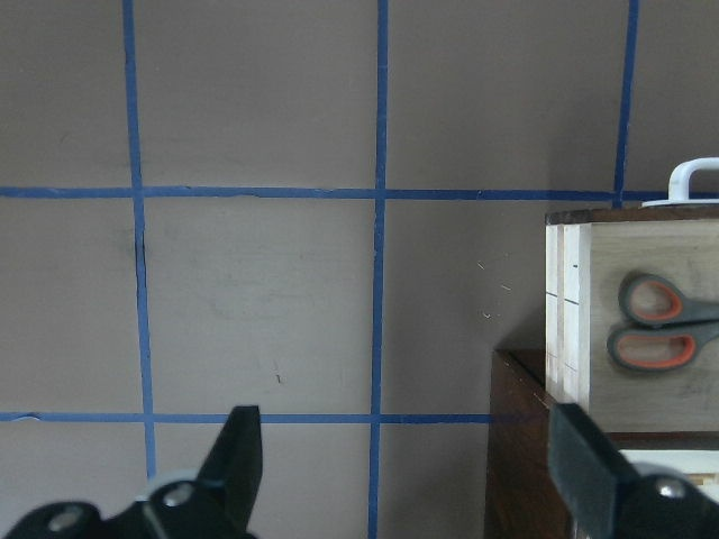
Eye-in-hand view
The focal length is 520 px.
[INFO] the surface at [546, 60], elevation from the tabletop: 0.000 m
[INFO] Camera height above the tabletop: 0.528 m
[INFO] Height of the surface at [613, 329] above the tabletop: 0.125 m
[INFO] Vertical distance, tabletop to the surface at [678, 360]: 0.133 m
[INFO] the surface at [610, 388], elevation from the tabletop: 0.128 m
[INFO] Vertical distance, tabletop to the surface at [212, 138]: 0.000 m
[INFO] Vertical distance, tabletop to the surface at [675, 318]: 0.133 m
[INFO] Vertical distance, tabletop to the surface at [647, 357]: 0.130 m
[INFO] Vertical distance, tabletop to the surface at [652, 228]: 0.127 m
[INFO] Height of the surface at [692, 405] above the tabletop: 0.136 m
